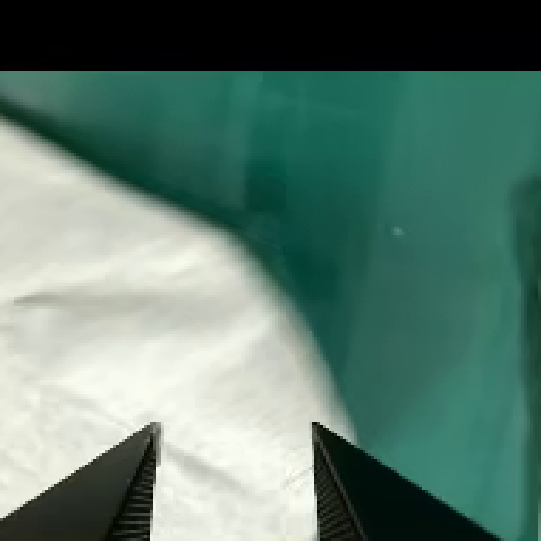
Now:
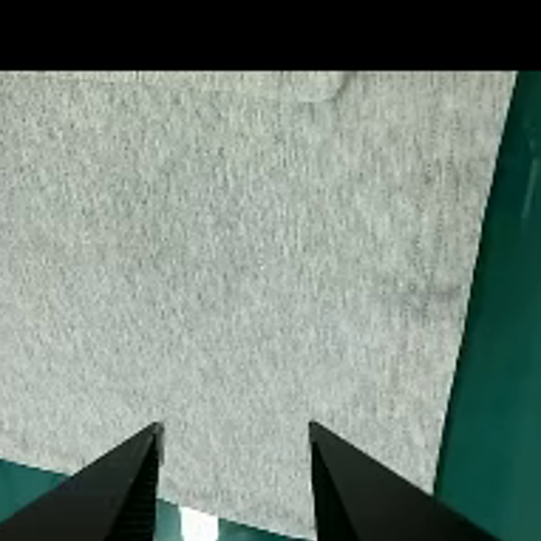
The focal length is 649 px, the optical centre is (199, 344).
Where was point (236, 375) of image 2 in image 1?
out of view
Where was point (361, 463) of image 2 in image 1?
on the gripper
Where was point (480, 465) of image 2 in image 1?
out of view
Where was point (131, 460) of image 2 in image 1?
on the gripper
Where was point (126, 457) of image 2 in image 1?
on the gripper
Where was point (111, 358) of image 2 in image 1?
out of view
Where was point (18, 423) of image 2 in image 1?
out of view
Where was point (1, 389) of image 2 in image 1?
out of view
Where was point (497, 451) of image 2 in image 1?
out of view
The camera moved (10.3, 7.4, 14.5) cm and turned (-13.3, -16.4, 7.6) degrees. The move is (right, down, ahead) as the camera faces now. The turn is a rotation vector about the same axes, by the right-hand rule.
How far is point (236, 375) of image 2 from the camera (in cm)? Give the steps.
In image 1: out of view, so can't triangulate
Depth by eye ~ 28.6 cm
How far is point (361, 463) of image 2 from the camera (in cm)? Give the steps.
In image 1: it moves with the camera, so can't triangulate
Depth by eye ~ 13.6 cm
